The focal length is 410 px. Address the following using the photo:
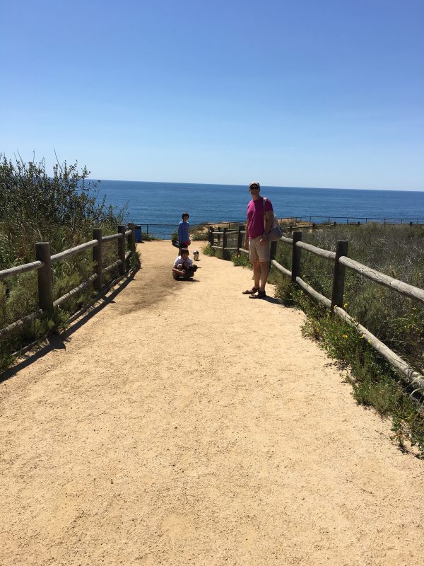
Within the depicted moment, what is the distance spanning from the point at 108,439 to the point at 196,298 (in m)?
4.77

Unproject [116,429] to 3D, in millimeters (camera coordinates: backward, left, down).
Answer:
(-3525, 813, 1248)

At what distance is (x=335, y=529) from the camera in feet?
8.14

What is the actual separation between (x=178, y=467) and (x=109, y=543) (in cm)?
76

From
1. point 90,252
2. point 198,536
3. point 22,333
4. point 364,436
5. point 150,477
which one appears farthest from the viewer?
point 90,252

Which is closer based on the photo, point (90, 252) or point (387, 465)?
point (387, 465)

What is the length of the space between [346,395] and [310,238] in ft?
28.0

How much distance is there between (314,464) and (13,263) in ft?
20.0

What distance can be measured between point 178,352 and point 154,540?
2880 millimetres

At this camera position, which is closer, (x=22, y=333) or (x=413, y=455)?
(x=413, y=455)

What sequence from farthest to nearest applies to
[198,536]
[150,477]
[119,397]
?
1. [119,397]
2. [150,477]
3. [198,536]

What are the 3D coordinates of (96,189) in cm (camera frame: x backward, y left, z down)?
(-1135, 318, -256)

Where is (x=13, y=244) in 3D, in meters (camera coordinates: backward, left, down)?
(-7.66, 3.70, -0.72)

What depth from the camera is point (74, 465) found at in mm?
3045

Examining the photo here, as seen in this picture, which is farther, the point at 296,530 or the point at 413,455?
the point at 413,455

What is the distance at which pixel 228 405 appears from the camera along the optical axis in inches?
155

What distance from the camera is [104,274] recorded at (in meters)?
8.76

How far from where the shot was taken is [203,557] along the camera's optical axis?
2.29 metres

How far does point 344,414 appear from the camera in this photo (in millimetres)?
3775

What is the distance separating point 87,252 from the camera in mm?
8570

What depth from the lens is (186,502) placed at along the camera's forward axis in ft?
8.79

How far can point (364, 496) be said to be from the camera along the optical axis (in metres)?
2.76

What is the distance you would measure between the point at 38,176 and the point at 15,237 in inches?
90.2
